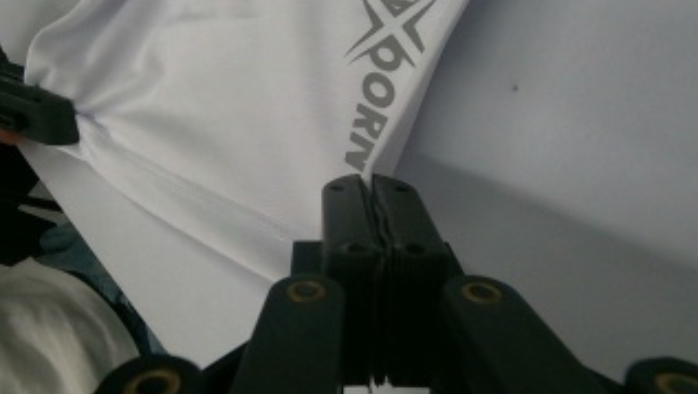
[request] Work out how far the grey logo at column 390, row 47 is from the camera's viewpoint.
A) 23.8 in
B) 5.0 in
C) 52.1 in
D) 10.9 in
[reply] B)
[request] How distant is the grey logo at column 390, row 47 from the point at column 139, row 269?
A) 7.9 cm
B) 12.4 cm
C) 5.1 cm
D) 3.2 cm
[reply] B)
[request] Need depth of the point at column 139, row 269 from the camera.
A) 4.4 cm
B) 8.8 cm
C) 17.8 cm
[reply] C)
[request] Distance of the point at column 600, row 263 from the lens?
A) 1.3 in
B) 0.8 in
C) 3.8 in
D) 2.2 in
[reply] C)
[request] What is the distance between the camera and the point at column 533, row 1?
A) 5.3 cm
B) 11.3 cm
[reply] B)
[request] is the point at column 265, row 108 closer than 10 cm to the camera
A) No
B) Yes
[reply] A)
